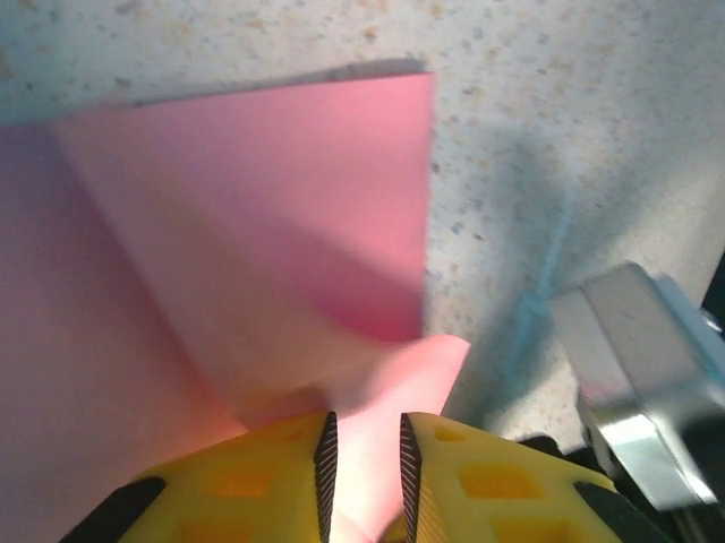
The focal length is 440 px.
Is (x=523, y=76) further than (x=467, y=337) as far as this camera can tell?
No

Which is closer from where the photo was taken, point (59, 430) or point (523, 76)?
point (59, 430)

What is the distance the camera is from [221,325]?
7.9cm

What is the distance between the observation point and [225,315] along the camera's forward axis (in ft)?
0.260

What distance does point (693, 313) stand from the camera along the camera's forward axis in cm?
9.0

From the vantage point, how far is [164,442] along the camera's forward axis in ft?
0.262

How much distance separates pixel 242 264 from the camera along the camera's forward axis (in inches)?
3.07

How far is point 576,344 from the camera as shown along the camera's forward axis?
100 mm

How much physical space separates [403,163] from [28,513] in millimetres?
91

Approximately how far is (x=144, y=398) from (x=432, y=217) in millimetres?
74

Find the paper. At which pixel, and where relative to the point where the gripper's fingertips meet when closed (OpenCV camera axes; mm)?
(227, 260), offset (-25, -36, -17)

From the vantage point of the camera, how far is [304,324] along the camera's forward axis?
0.093 m

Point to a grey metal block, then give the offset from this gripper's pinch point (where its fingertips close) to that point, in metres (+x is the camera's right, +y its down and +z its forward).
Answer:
(634,384), offset (0.052, -0.012, -0.008)

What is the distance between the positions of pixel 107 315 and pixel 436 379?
97 mm

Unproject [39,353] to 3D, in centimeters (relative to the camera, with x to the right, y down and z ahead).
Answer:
(-4.5, 1.2, 6.1)

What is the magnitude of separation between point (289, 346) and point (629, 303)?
2.99 inches

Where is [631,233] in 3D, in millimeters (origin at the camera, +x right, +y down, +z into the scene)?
(139, -19, 226)

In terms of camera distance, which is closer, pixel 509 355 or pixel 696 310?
pixel 696 310

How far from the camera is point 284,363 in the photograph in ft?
0.305
